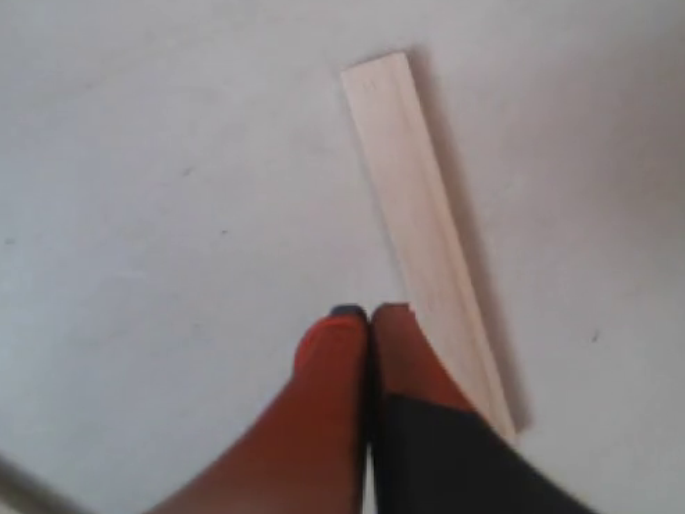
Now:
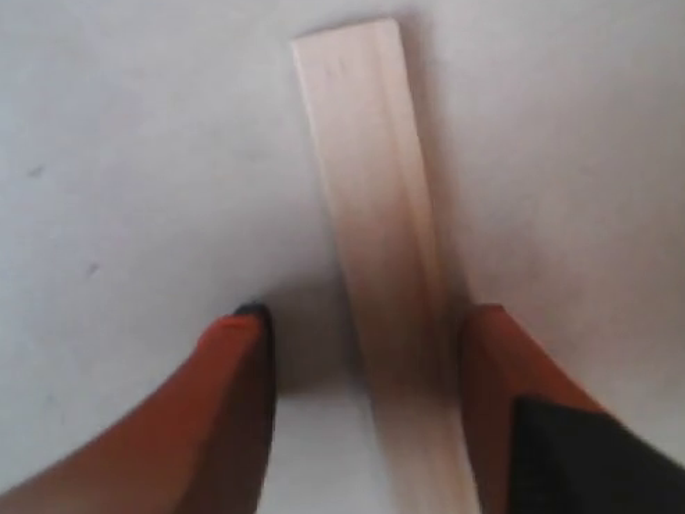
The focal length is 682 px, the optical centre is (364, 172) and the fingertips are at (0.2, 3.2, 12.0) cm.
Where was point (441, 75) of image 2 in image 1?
[438, 86]
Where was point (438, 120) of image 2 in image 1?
[439, 116]
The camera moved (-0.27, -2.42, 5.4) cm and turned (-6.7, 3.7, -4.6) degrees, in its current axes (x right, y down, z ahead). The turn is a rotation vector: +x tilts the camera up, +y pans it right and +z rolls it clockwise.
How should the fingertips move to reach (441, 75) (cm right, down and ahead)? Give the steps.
Same point in image 1: (438, 86)
Lens distortion: small
Corrected for the turn = (438, 86) rotated by (6.7, -3.7, 4.6) degrees = (405, 9)
Disparity in y = 9 - 75 = -66 px
Pixels from centre = 9 - 172 = -163 px
Depth = (focal length × move down - pixels from centre × move ahead) / disparity = (682 × (-2.42) - (-163) × 5.4) / (-66) = (-1650.44 - (-880.2)) / (-66) = -770.24 / (-66) = 11.7 cm
Right of the camera = (x - centre x) × depth / focal length = (441 - 364) × 11.7 / 682 = 1.3 cm
Down from the camera = (y - centre y) × depth / focal length = (75 - 172) × 11.7 / 682 = -1.7 cm
Offset = (right, down, depth) - fingertips = (1.3, -1.7, 11.7) - (0.2, 3.2, 12.0) = (1.1, -4.9, -0.3) cm
Would closing now pinch that exact spot? no
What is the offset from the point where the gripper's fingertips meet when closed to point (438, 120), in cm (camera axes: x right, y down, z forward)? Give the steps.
Same point in image 1: (439, 116)
Lens distortion: small
Corrected for the turn = (439, 116) rotated by (6.7, -3.7, 4.6) degrees = (403, 40)
Disparity in y = 40 - 120 = -80 px
Pixels from centre = 40 - 172 = -132 px
Depth = (focal length × move down - pixels from centre × move ahead) / disparity = (682 × (-2.42) - (-132) × 5.4) / (-80) = (-1650.44 - (-712.8)) / (-80) = -937.64 / (-80) = 11.7 cm
Right of the camera = (x - centre x) × depth / focal length = (438 - 364) × 11.7 / 682 = 1.3 cm
Down from the camera = (y - centre y) × depth / focal length = (120 - 172) × 11.7 / 682 = -0.9 cm
Offset = (right, down, depth) - fingertips = (1.3, -0.9, 11.7) - (0.2, 3.2, 12.0) = (1.1, -4.1, -0.3) cm
Would closing now pinch that exact spot? no
